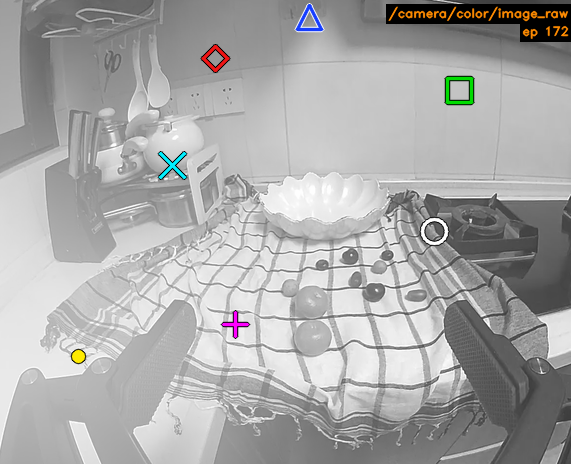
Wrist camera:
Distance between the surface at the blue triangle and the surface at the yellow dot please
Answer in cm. Best guess: 83.7 cm.
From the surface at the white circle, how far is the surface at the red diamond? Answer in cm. I'd say 67.1 cm.
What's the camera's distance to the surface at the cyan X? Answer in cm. Roughly 66.9 cm.
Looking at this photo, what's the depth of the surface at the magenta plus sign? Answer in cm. The camera is 41.0 cm from the surface at the magenta plus sign.
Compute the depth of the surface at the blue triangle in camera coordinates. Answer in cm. Its depth is about 60.2 cm.
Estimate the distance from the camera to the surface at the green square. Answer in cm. I'd estimate 62.3 cm.
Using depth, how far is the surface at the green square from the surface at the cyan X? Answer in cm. Straight line: 74.6 cm.
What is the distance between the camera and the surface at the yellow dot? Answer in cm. About 34.5 cm.
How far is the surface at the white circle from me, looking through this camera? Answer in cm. Maybe 50.1 cm.
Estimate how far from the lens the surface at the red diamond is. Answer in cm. About 68.1 cm from the camera.
